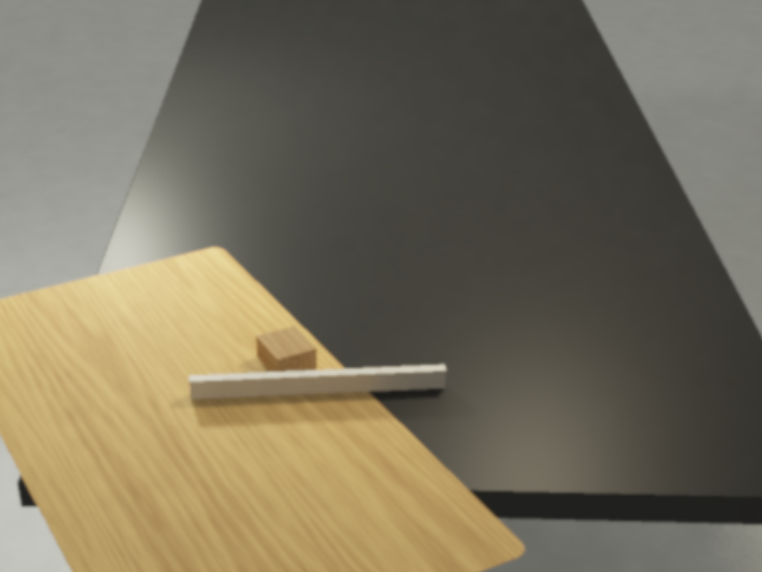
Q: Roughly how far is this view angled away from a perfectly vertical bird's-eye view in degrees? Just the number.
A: 61
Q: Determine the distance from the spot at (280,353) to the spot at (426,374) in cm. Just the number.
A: 13.7
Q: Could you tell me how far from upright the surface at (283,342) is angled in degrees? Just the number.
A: 90
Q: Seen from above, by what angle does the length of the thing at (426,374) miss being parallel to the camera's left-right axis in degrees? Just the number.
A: 7
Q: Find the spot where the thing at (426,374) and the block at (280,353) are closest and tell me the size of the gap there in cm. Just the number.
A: 1.6
